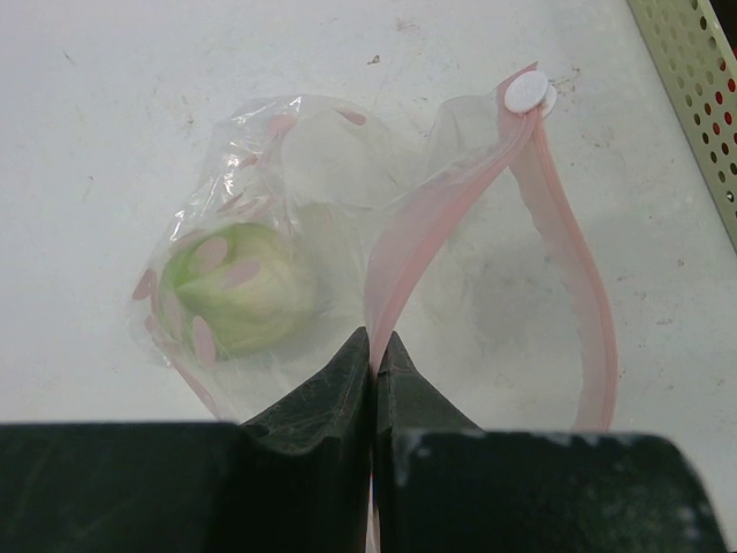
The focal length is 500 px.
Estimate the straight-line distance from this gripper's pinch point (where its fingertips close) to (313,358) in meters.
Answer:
0.23

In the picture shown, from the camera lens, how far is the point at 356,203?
0.38m

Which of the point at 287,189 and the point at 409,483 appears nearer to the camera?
the point at 409,483

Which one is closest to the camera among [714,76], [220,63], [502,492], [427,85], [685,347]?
[502,492]

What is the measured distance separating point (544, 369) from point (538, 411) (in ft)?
0.10

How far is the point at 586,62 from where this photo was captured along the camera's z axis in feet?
1.25

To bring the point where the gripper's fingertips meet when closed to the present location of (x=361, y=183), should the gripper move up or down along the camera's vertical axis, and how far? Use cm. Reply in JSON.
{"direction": "up", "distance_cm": 9.0}

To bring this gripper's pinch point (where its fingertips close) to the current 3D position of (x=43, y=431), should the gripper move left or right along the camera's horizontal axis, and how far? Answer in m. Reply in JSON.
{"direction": "left", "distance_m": 0.025}

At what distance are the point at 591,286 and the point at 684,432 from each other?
11.7cm

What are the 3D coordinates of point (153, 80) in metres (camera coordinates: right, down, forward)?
(-0.182, -0.167, 0.434)

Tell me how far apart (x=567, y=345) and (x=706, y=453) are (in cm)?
11.6

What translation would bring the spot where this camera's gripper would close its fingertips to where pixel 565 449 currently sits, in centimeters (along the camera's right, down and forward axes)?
(1.0, -0.8, -11.8)

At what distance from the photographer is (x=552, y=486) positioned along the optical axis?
0.03 meters

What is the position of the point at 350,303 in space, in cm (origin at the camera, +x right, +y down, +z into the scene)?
(-1.3, 2.0, 37.6)

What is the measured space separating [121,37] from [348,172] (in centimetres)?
24.4

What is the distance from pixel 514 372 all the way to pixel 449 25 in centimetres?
28.0

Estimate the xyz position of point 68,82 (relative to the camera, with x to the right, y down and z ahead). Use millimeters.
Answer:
(-261, -169, 447)

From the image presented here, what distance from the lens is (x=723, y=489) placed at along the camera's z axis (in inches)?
12.50

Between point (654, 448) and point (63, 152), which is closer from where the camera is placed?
point (654, 448)

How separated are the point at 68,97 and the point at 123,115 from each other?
5.7 centimetres

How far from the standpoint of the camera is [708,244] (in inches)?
13.56

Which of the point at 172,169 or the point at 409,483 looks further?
the point at 172,169

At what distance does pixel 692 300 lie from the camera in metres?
0.34

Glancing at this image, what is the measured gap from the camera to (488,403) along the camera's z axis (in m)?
0.35

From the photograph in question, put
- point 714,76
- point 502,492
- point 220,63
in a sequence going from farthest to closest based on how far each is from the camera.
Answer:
point 220,63, point 714,76, point 502,492

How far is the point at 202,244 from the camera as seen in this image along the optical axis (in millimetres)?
307

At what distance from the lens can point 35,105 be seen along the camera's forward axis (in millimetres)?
448
